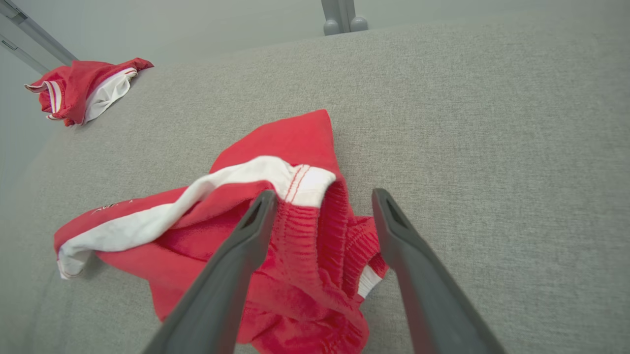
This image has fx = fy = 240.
**Question:** Determine whether the point at (500,283) or the point at (70,246) is closer to the camera.
**Answer:** point at (500,283)

**Question:** what is distance between the point at (396,137) and the point at (500,283)
(in centimeters) Just the number.
**Answer:** 12.5

**Question:** quick check: the point at (321,309) or the point at (541,30) closer to cam?
**Answer:** point at (321,309)

**Question:** Work out whether the point at (306,51) or the point at (487,126) is the more distant one.
**Answer:** point at (306,51)

